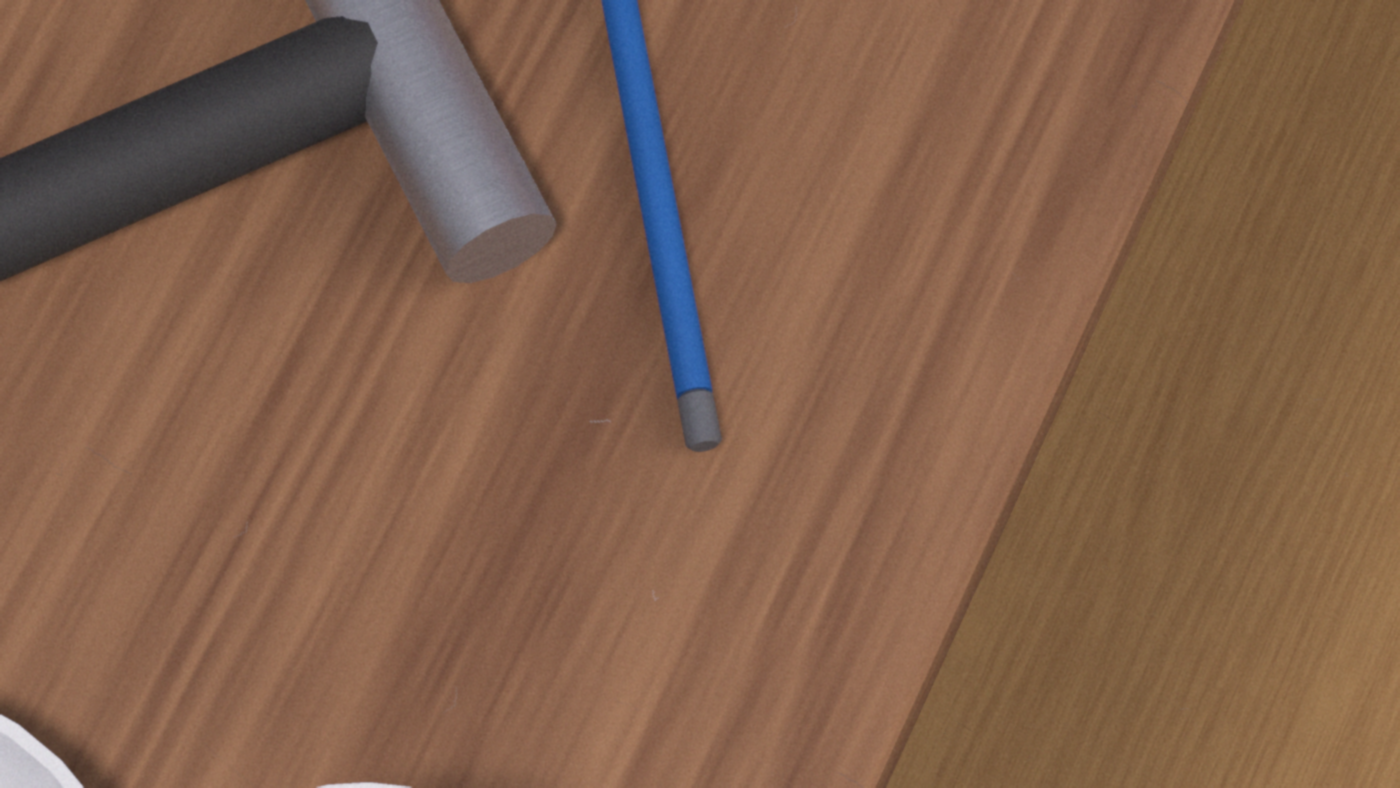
- Estimate the distance from the camera to the point at (x=438, y=53). (in m)
= 0.991
- Find the depth of the point at (x=154, y=183). (in m)
= 0.984
- Range to the point at (x=351, y=108)? (in m)
= 0.994
